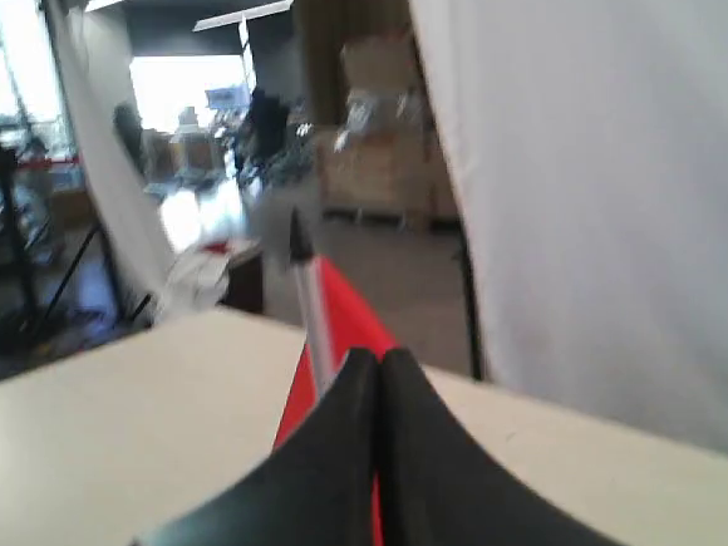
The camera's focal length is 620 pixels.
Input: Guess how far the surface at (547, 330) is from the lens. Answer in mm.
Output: 1114 mm.
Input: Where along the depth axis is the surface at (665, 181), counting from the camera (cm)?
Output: It's about 89.0 cm away.
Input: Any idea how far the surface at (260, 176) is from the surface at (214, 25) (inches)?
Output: Around 52.5 in, point to point.
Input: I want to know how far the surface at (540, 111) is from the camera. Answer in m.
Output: 0.969 m or so.
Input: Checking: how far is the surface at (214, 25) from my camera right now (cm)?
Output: It's 512.8 cm away.
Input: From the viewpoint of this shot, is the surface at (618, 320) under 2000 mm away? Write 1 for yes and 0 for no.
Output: 1
